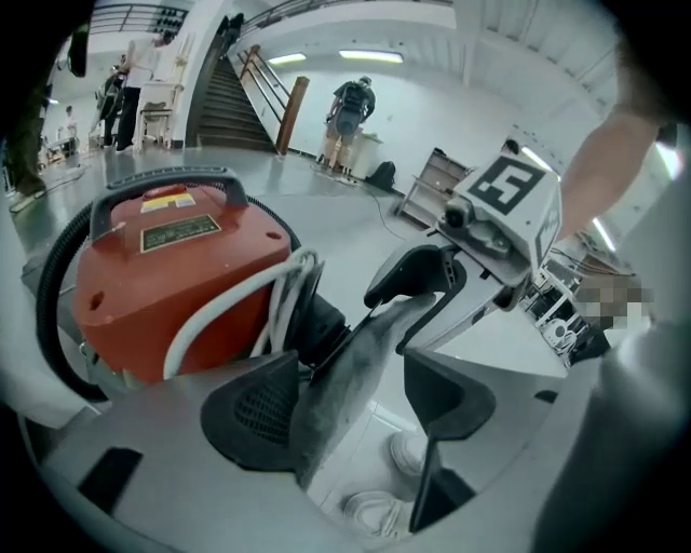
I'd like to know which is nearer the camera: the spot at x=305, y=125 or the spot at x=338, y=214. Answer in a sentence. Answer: The spot at x=338, y=214 is in front.
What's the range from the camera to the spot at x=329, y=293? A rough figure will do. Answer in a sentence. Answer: The spot at x=329, y=293 sits about 28in away.
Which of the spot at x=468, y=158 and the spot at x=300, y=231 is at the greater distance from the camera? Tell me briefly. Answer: The spot at x=468, y=158, I'd say.
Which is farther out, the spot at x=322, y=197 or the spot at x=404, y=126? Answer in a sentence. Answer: The more distant is the spot at x=404, y=126.
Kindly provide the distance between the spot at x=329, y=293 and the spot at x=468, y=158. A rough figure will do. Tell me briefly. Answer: About 120in.
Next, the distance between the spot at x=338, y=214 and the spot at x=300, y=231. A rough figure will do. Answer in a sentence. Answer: They're about 14in apart.
